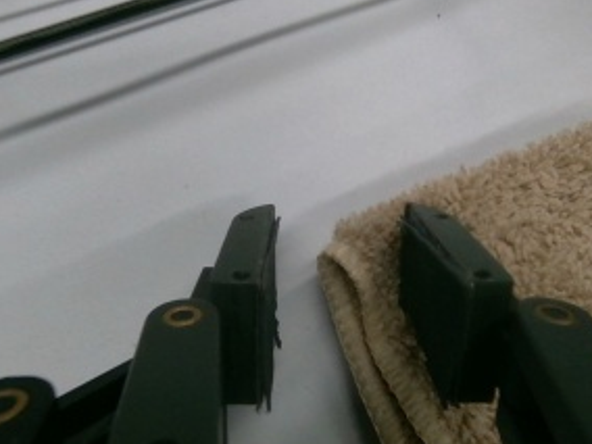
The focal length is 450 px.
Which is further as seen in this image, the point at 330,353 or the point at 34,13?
the point at 34,13

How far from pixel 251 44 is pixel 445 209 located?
8.3cm

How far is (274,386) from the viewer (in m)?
0.106

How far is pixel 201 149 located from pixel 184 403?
0.087 m

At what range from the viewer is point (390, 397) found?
0.343ft

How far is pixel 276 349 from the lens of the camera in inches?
4.29

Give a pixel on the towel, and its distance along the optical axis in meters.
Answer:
(580, 228), 0.102 meters

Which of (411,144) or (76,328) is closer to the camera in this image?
(76,328)

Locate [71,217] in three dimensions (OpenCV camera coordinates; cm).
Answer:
(-5.7, -0.1, 11.3)

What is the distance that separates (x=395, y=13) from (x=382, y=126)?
1.95 inches

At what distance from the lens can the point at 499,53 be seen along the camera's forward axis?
0.160 m

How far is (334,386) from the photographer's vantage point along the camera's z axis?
0.353 ft

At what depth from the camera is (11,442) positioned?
0.160 ft

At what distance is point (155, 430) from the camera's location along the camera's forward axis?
4.8 centimetres

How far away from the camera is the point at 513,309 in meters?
0.068

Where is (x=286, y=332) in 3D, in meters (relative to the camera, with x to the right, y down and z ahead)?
(-0.002, 0.027, 0.111)

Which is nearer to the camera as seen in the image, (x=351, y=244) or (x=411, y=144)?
(x=351, y=244)

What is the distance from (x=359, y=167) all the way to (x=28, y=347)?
0.095 m
